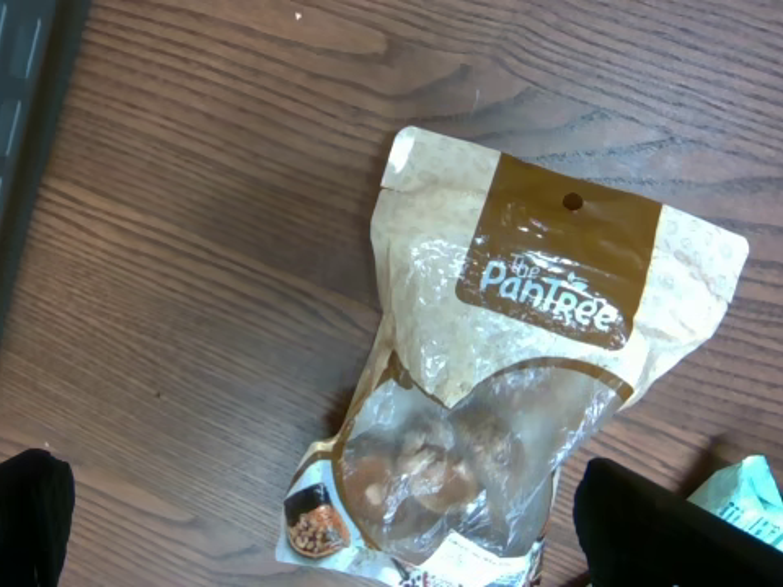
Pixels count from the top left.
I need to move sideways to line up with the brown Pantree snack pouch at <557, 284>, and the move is 9.6 cm to the right.
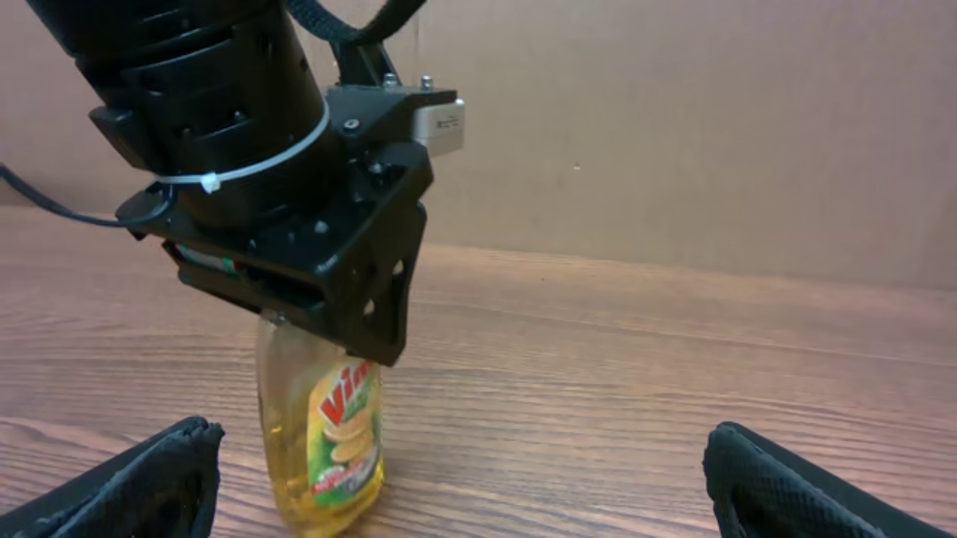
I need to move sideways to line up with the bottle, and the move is 6.4 cm to the left.
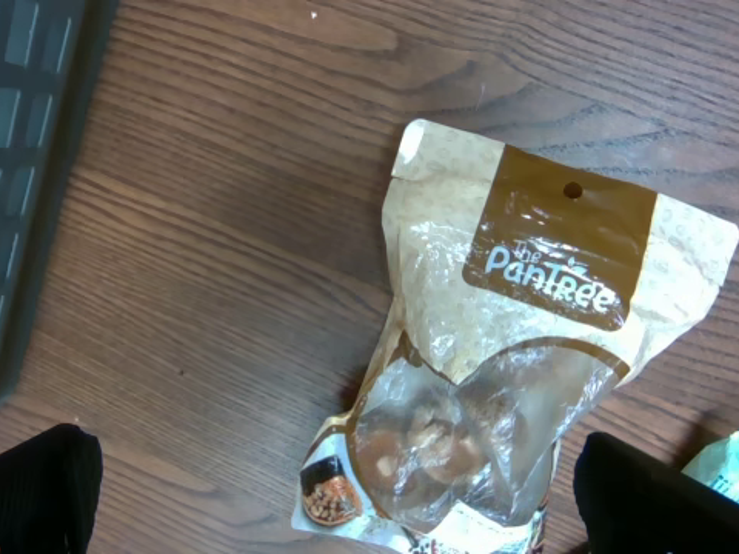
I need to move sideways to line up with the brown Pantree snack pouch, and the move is 9.6 cm to the right.
